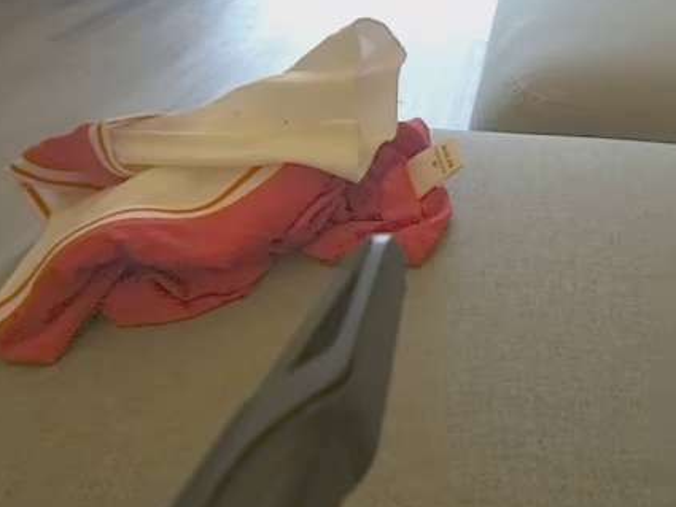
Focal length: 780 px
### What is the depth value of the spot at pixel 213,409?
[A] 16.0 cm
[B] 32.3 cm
B

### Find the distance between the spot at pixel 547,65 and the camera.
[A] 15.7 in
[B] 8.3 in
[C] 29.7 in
C

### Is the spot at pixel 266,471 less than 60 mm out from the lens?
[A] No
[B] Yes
A

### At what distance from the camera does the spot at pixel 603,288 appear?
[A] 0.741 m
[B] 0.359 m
B

